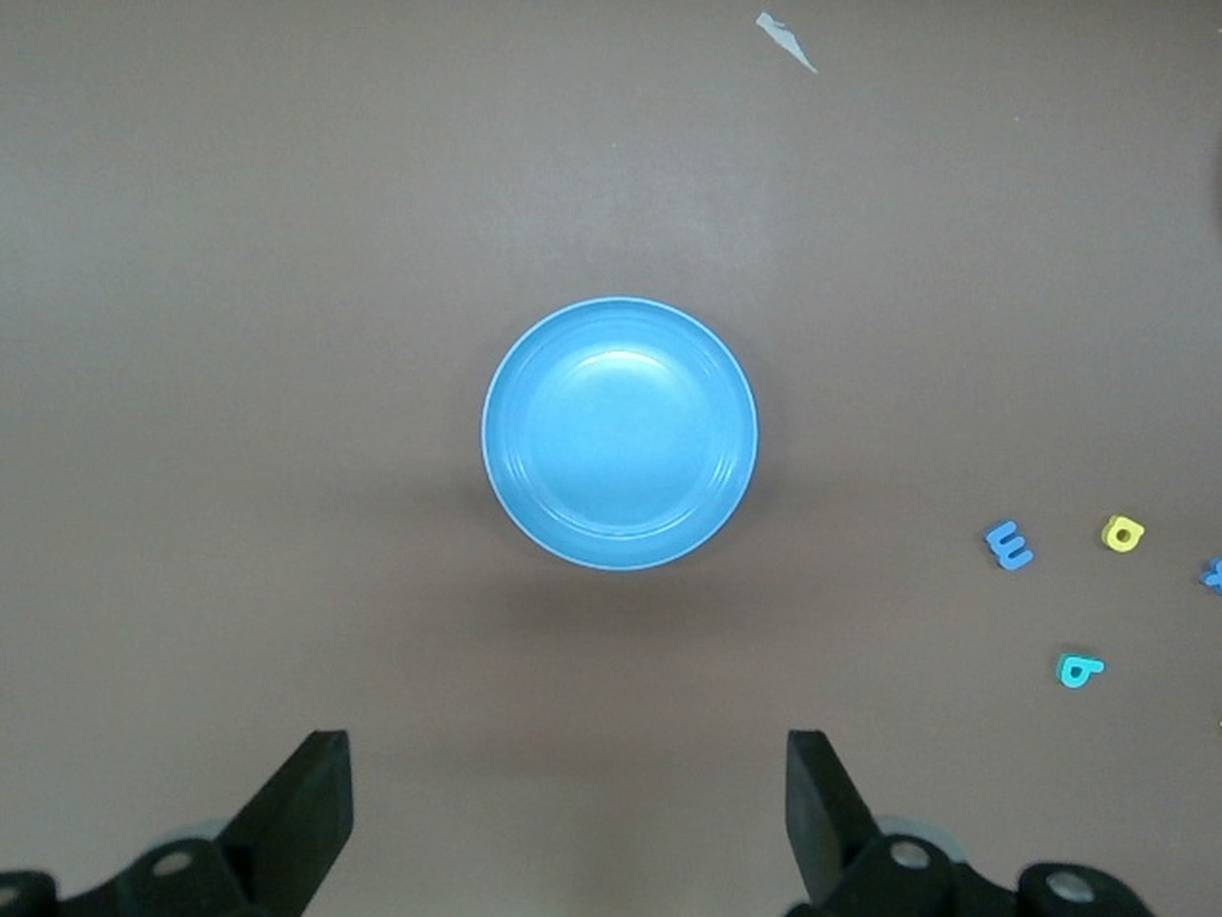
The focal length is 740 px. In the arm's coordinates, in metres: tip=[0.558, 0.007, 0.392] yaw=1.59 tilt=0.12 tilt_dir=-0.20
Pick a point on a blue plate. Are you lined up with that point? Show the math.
Blue plate: pixel (621, 432)
Going straight down, the gripper lands at: (616, 441)
Offset right in the picture ≈ 0.004 m
Offset up in the picture ≈ 0.007 m
Picture right, in the arm's axes = (cos(yaw), sin(yaw)) = (cos(1.59), sin(1.59)) = (-0.019, 1.000)
Picture up, in the arm's axes = (-sin(yaw), cos(yaw)) = (-1.000, -0.019)
Move = offset right * picture right + offset up * picture up = 0.004 * (-0.019, 1.000) + 0.007 * (-1.000, -0.019) = (-0.007, 0.004) m
Target = tip + move = (0.558, 0.007) + (-0.007, 0.004) = (0.551, 0.011) m
Length of the move = sqrt((-0.007)^2 + 0.004^2) = 0.008 m
Lined up (within 0.02 m)? 0.008 < 0.02, so yes
